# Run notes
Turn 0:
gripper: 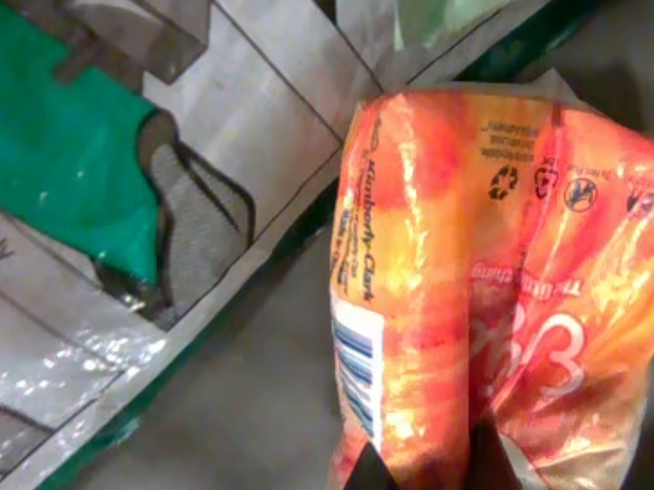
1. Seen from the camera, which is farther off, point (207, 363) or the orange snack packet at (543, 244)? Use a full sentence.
Of the pair point (207, 363) and the orange snack packet at (543, 244), the one farther out is point (207, 363).
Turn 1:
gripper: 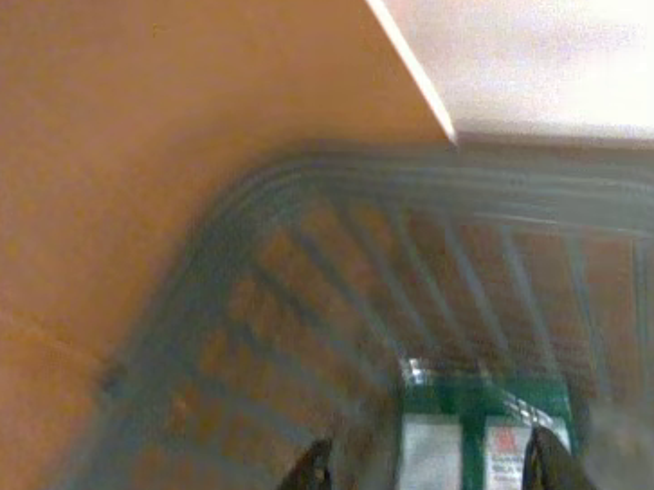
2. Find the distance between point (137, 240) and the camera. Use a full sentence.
The distance between the lens and point (137, 240) is 39.6 cm.
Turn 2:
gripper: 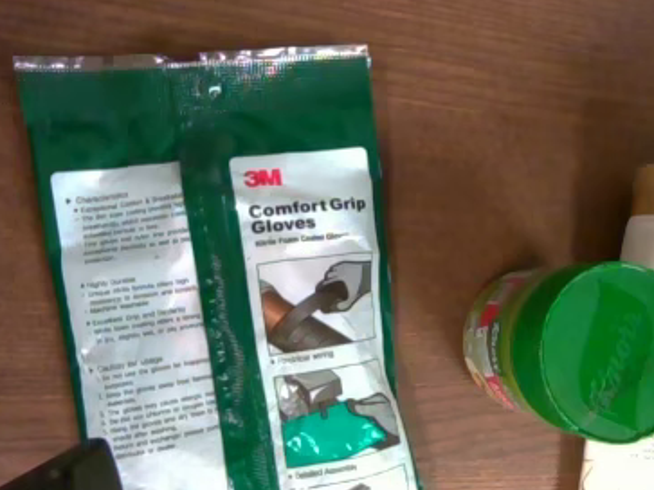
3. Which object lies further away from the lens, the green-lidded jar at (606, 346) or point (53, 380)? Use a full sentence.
Measured from the camera, the farther of the green-lidded jar at (606, 346) and point (53, 380) is point (53, 380).
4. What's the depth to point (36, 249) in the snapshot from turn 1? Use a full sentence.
Point (36, 249) in the snapshot from turn 1 appears at a camera distance of 35.5 cm.
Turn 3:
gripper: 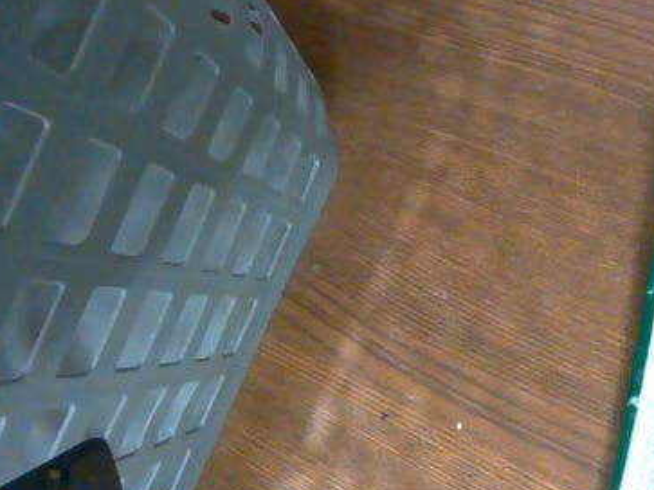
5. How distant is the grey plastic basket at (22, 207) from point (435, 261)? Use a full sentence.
The straight-line distance between point (435, 261) and the grey plastic basket at (22, 207) is 18.7 cm.
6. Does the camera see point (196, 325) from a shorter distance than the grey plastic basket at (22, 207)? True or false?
false
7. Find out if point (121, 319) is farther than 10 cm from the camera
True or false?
true
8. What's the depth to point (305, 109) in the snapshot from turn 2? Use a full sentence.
The estimated depth of point (305, 109) in the snapshot from turn 2 from the camera is 26.5 cm.
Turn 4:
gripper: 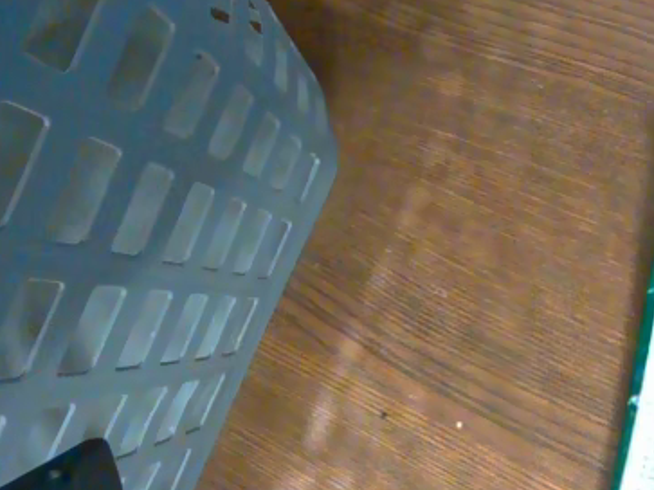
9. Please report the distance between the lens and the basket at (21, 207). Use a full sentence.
The camera sees the basket at (21, 207) at a depth of 14.1 cm.
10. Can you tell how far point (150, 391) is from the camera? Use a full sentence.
Looking through the camera, point (150, 391) is about 21.6 cm away.
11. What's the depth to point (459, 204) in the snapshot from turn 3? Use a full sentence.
The camera sees point (459, 204) in the snapshot from turn 3 at a depth of 28.4 cm.
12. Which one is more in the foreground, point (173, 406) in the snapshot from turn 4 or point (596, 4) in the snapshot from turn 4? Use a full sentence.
Of the two, point (173, 406) in the snapshot from turn 4 and point (596, 4) in the snapshot from turn 4, the one nearest the camera is point (173, 406) in the snapshot from turn 4.
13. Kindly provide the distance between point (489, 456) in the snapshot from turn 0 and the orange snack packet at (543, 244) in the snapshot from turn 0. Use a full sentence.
The Euclidean distance from point (489, 456) in the snapshot from turn 0 to the orange snack packet at (543, 244) in the snapshot from turn 0 measures 3.1 cm.
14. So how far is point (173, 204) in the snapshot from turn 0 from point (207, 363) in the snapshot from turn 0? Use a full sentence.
distance from point (173, 204) in the snapshot from turn 0 to point (207, 363) in the snapshot from turn 0 is roughly 3.4 cm
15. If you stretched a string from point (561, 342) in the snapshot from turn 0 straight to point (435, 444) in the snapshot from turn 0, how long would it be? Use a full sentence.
The direct distance between point (561, 342) in the snapshot from turn 0 and point (435, 444) in the snapshot from turn 0 works out to 2.5 cm.
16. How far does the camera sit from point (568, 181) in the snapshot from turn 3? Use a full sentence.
From the look of it, point (568, 181) in the snapshot from turn 3 is 26.4 cm from the camera.
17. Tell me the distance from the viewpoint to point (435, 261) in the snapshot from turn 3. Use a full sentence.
Looking through the camera, point (435, 261) in the snapshot from turn 3 is about 28.4 cm away.
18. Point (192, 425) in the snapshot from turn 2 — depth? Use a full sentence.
The depth of point (192, 425) in the snapshot from turn 2 is 25.0 cm.
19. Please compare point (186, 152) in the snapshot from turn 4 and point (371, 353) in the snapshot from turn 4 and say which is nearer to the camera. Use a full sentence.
In the depth comparison of point (186, 152) in the snapshot from turn 4 and point (371, 353) in the snapshot from turn 4, the closer one is point (186, 152) in the snapshot from turn 4.
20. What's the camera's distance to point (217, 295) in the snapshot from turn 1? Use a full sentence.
Looking through the camera, point (217, 295) in the snapshot from turn 1 is about 35.8 cm away.
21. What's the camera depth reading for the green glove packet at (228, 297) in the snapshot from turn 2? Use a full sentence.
The green glove packet at (228, 297) in the snapshot from turn 2 is at a depth of 25.3 cm.
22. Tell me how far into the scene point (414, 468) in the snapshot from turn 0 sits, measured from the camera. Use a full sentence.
The range from the camera to point (414, 468) in the snapshot from turn 0 is 8.1 cm.
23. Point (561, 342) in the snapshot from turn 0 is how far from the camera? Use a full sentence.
The camera sees point (561, 342) in the snapshot from turn 0 at a depth of 8.5 cm.
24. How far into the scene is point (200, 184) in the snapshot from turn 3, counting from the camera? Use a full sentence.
Point (200, 184) in the snapshot from turn 3 appears at a camera distance of 19.6 cm.
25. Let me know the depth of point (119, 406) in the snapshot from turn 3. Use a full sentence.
The z-distance from the camera to point (119, 406) in the snapshot from turn 3 is 20.2 cm.
